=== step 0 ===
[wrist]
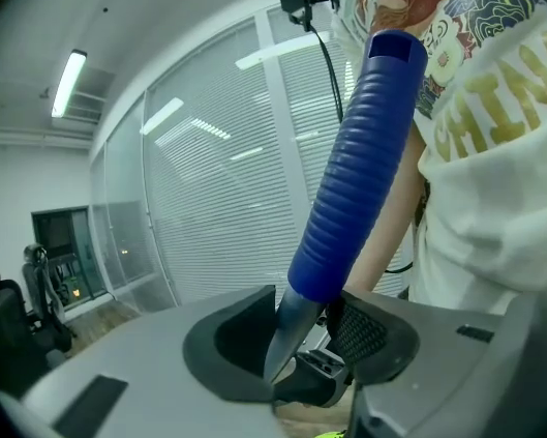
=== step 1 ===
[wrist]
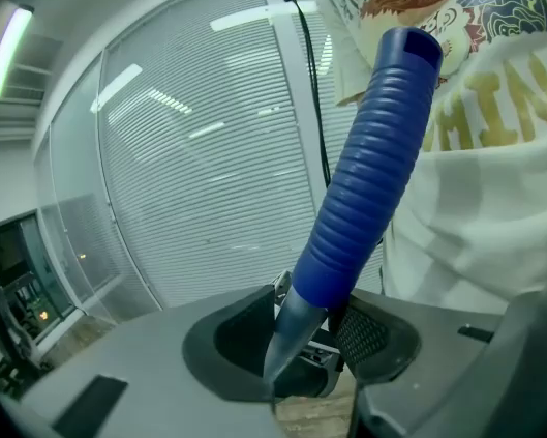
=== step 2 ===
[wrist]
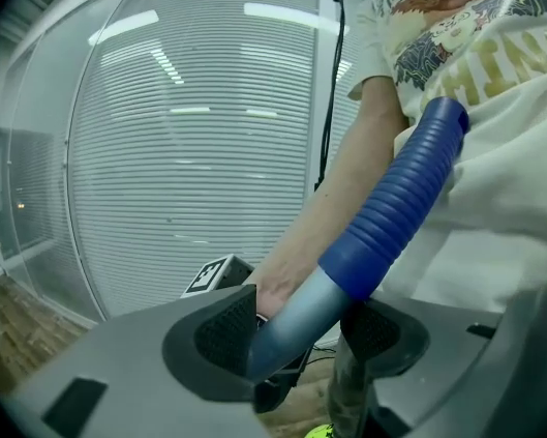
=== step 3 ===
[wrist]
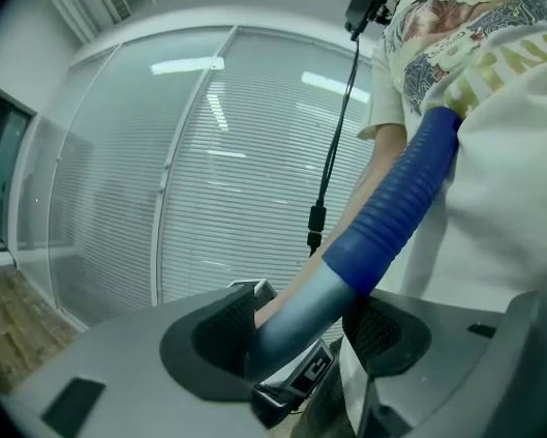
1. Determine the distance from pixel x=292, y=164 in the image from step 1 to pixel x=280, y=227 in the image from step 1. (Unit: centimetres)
My estimate is 29.7 cm.
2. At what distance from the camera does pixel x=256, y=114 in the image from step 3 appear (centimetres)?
The camera is 74.7 cm from pixel x=256, y=114 in the image from step 3.
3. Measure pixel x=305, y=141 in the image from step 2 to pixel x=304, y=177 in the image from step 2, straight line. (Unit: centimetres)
Straight line: 15.6 cm.
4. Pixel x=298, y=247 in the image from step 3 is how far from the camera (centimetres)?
About 75.2 cm from the camera.
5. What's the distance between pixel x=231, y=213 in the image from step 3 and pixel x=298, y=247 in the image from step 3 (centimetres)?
Close to 35.9 cm.
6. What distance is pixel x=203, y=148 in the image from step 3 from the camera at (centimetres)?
Close to 73.1 cm.
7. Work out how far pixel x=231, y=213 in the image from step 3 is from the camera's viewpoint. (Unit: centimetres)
73.5 cm, roughly.
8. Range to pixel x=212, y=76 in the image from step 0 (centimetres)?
Somewhere near 83.9 cm.
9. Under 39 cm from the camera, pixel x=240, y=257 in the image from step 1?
no
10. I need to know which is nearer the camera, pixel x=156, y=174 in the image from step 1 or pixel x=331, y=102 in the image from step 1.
Pixel x=331, y=102 in the image from step 1 is closest.
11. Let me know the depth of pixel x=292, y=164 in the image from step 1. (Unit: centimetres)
I'd estimate 66.0 cm.
